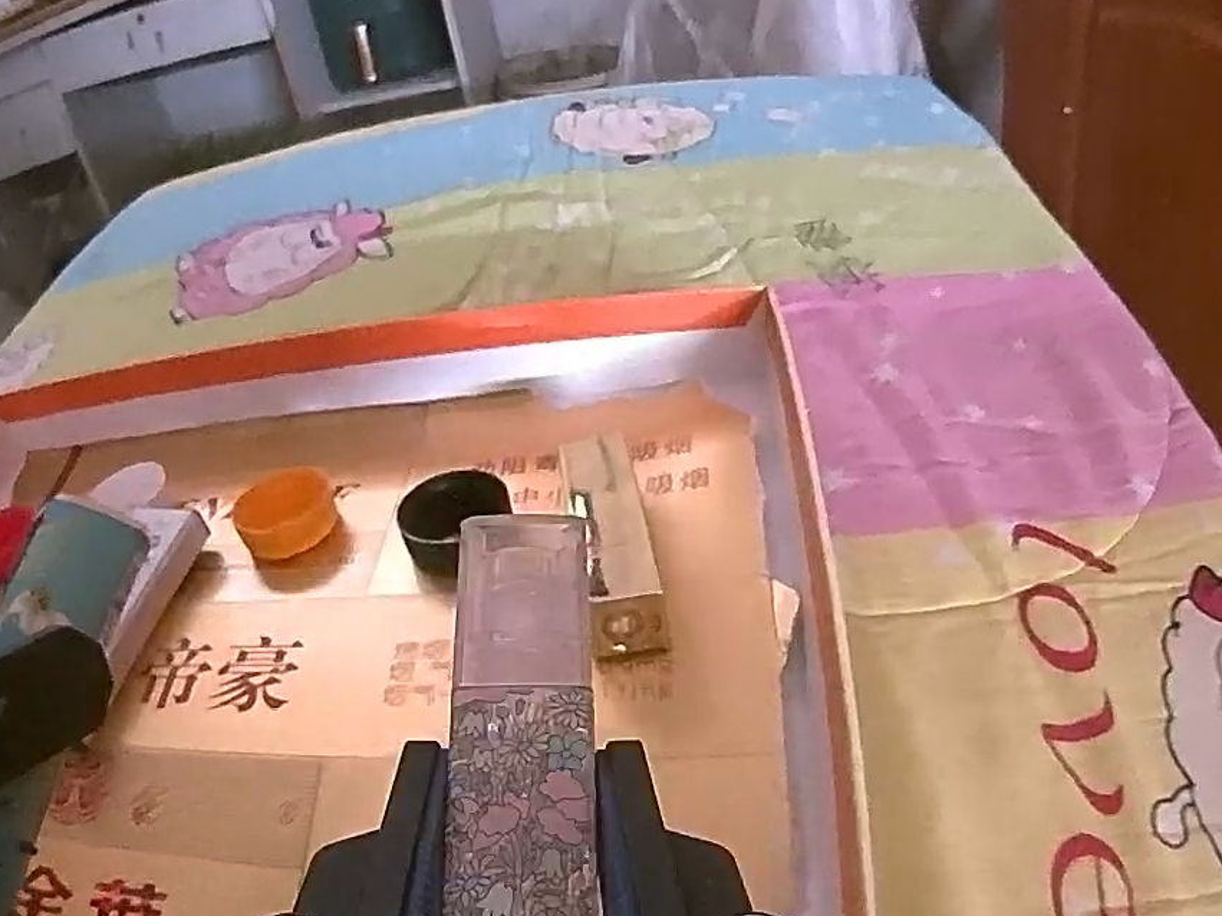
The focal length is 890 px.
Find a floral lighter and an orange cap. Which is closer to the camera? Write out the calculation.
Floral lighter: pixel (517, 873), depth: about 10.6 cm
Orange cap: pixel (286, 510), depth: about 24.9 cm
Depths: 10.6 < 24.9
Closer to the camera: floral lighter
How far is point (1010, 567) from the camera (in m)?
0.20
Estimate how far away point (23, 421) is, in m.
0.31
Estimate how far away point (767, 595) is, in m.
0.20
